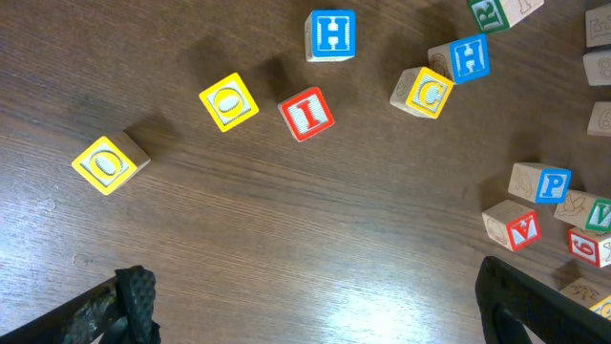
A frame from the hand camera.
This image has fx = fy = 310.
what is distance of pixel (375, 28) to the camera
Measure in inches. 9.6 in
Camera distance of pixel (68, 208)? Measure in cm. 23.9 cm
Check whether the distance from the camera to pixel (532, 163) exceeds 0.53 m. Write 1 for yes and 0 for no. 0
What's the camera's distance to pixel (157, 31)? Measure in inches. 8.7 in
